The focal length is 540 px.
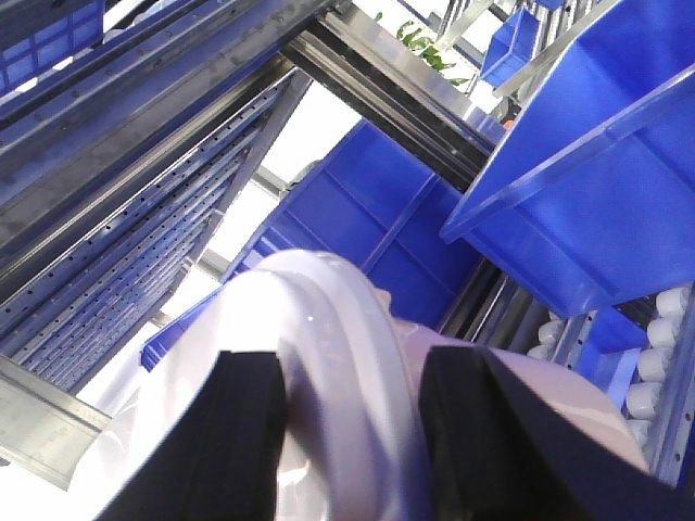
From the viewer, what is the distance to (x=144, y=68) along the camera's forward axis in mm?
532

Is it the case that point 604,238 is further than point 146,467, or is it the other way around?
point 604,238

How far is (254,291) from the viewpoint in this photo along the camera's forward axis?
130mm

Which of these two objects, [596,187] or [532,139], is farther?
[532,139]

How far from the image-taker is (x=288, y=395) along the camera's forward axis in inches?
4.36

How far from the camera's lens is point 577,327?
656 millimetres

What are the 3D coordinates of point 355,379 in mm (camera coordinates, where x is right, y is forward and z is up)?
(2, 103, -26)

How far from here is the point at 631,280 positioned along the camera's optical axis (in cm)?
47.9

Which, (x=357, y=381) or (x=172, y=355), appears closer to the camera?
(x=357, y=381)

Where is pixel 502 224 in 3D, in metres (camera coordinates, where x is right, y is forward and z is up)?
(0.161, 0.553, 0.020)

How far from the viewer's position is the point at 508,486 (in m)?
0.075

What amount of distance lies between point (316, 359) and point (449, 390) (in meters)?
0.027

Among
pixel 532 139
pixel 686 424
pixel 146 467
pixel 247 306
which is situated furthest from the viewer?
pixel 532 139

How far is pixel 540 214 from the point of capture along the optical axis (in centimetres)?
51.3

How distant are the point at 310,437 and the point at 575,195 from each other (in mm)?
424

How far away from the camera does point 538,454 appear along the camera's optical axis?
74 millimetres

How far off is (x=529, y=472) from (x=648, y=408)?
0.436 m

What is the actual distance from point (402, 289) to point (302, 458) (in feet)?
2.357

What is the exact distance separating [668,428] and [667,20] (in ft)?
1.940

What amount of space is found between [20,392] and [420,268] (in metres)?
0.560

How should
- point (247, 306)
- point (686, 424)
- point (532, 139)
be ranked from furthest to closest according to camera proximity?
point (532, 139) > point (686, 424) > point (247, 306)

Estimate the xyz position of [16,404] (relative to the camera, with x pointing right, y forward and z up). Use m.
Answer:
(-0.246, 0.408, -0.121)

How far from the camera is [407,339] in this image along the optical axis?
14.3cm
